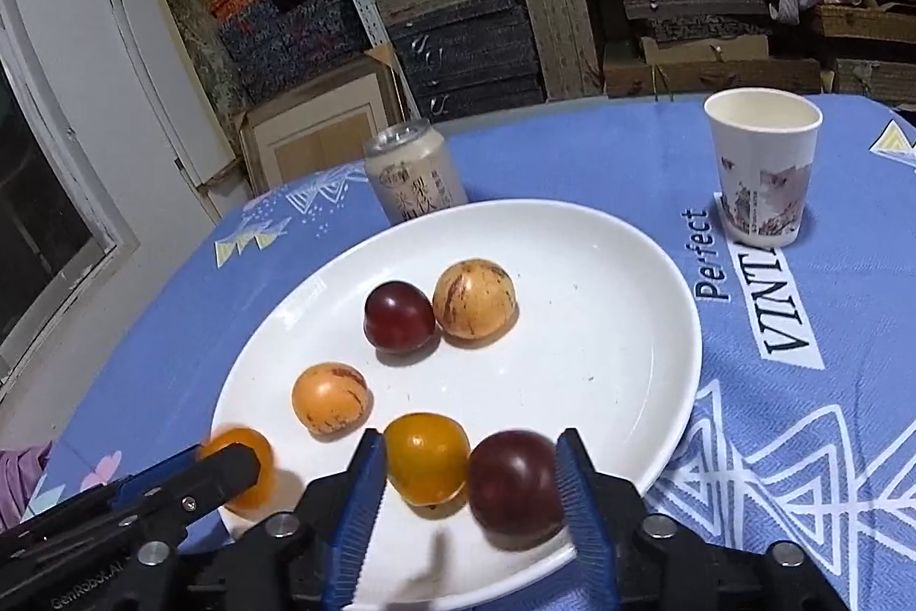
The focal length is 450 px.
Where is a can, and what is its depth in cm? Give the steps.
Location: (411, 171)
Endpoints: (372, 185), (450, 157)
Apparent span = √((450 - 372)² + (185 - 157)²) = 83 px
True span ≈ 6.0 cm
Distance = focal length × true span / apparent span = 450 × 6.0 / 83 = 32.5 cm
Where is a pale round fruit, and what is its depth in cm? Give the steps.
Location: (476, 290)
Endpoints: (434, 308), (515, 290)
Apparent span = √((515 - 434)² + (308 - 290)²) = 83 px
True span ≈ 4.3 cm
Distance = focal length × true span / apparent span = 450 × 4.3 / 83 = 23.3 cm
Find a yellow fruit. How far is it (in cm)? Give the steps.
Location: (427, 449)
Endpoints: (424, 413), (433, 505)
Apparent span = √((433 - 424)² + (505 - 413)²) = 92 px
True span ≈ 3.6 cm
Distance = focal length × true span / apparent span = 450 × 3.6 / 92 = 17.6 cm
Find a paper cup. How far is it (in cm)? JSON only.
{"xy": [765, 131], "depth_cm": 18.0}
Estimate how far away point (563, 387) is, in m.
0.207
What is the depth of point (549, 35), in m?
1.023
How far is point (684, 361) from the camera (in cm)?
16.4
